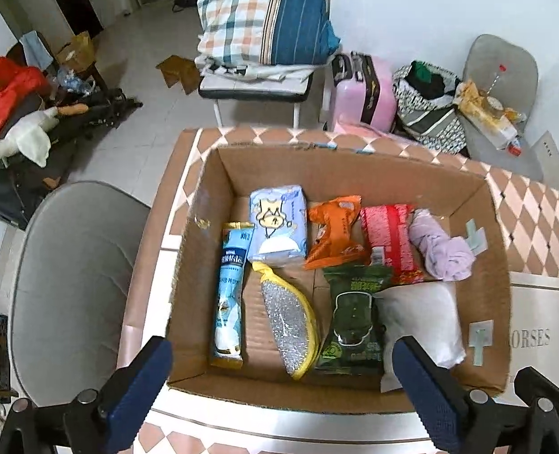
Work out whether the spot at pixel (130, 211) or the white plastic bag at (422, 317) is the more distant one. Answer in a sentence.

Between the spot at pixel (130, 211) and the white plastic bag at (422, 317), the more distant from the lens is the spot at pixel (130, 211).

Please tell me the depth of the blue tube pack as seen from the camera. Use cm. Answer in a sentence.

The blue tube pack sits 28.7 centimeters from the camera.

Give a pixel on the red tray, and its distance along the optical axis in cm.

The camera can't see the red tray from here.

Where in the image do you see an open cardboard box, and how far from the camera (in cm)?

(216, 169), 29.8 centimeters

Find a lilac cloth. Give the pixel, then the depth in cm.

(440, 245), 27.6 centimeters

